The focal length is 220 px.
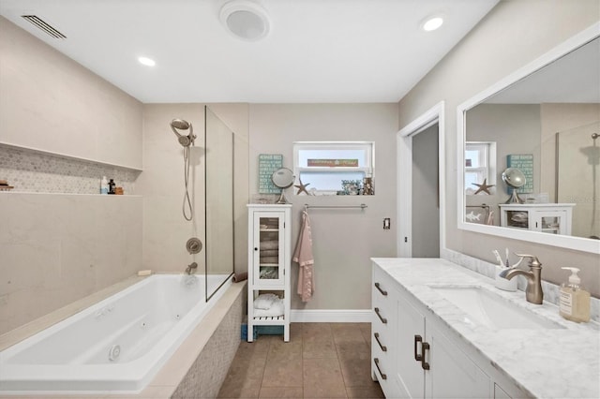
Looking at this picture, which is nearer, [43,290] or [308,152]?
[43,290]

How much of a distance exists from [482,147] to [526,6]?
2.19 feet

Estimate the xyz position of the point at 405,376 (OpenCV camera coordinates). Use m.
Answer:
(0.54, 0.90, 1.11)

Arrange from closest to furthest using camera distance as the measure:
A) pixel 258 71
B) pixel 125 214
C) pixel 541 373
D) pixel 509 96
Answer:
pixel 541 373, pixel 509 96, pixel 258 71, pixel 125 214

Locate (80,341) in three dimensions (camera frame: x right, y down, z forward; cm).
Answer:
(-151, 98, 150)

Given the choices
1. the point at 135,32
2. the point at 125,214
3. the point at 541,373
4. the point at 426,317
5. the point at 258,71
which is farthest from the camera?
the point at 125,214

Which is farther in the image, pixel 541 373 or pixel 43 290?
pixel 43 290

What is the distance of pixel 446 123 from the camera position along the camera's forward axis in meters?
1.60

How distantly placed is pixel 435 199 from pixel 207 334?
2.56m

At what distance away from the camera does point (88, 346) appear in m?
1.55

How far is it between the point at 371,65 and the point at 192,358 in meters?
2.33

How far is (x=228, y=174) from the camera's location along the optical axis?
2.28 m

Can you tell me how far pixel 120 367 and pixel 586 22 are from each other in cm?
248

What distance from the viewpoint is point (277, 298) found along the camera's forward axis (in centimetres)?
224

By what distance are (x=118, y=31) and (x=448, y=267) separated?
2621 millimetres

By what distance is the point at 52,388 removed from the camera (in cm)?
99

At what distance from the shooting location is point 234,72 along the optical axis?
1838mm

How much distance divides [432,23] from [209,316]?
248 centimetres

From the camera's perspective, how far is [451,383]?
0.78 metres

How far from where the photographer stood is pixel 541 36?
0.98 m

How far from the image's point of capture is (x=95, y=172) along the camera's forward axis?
2.01 metres

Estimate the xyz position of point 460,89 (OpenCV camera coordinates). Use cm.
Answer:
(108, -74, 146)

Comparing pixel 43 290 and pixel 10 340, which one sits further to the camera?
pixel 43 290
